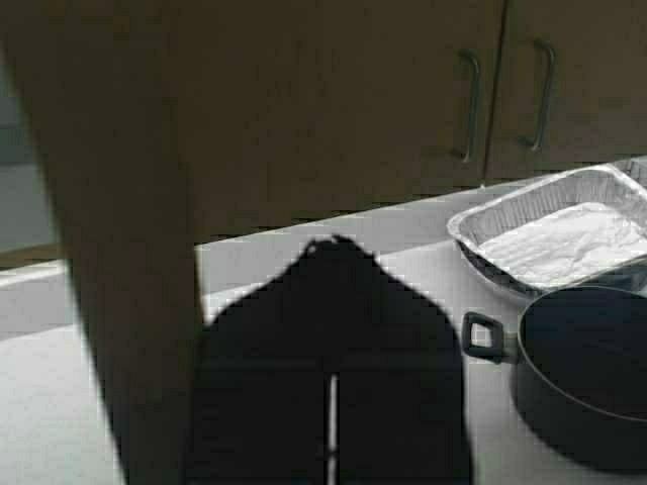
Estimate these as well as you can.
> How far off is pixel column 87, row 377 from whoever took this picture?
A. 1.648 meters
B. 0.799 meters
B
